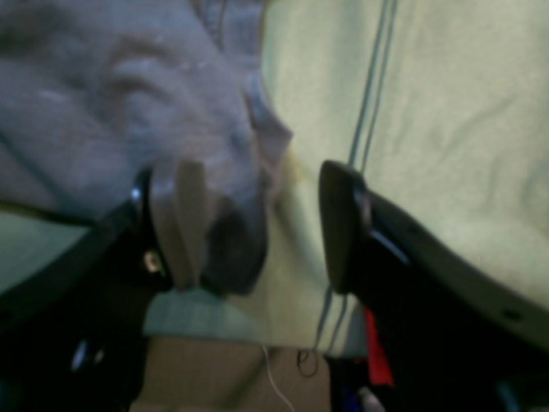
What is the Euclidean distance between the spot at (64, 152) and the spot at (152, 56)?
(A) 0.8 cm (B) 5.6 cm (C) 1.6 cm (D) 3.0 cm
B
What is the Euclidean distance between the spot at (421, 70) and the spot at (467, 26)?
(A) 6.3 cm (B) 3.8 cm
B
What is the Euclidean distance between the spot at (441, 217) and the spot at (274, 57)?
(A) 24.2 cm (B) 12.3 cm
B
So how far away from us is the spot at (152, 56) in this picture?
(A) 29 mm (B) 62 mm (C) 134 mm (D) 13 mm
C
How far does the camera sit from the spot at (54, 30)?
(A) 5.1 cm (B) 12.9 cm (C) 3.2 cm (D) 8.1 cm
B
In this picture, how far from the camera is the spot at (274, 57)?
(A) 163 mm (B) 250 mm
A
